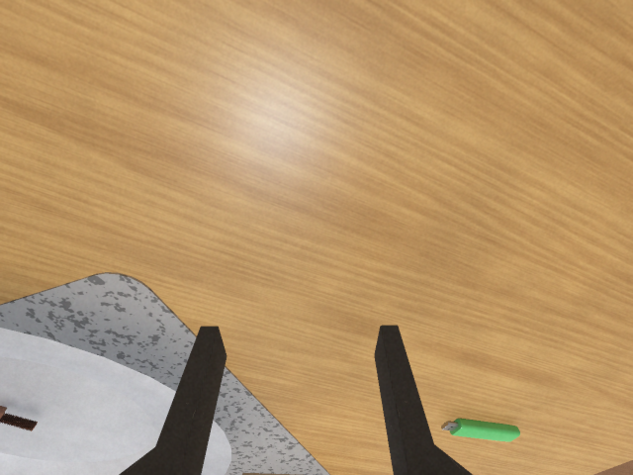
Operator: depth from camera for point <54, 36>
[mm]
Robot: 77 mm from the camera.
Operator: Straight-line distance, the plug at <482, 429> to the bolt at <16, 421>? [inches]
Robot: Somewhere around 10.0 in.
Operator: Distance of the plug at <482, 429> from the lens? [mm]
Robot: Somewhere near 198 mm.
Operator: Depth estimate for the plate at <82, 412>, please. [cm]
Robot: Somewhere near 17.7 cm.
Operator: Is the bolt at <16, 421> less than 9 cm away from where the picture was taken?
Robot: no
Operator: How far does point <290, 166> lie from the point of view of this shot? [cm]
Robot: The camera is 9.8 cm from point <290, 166>.
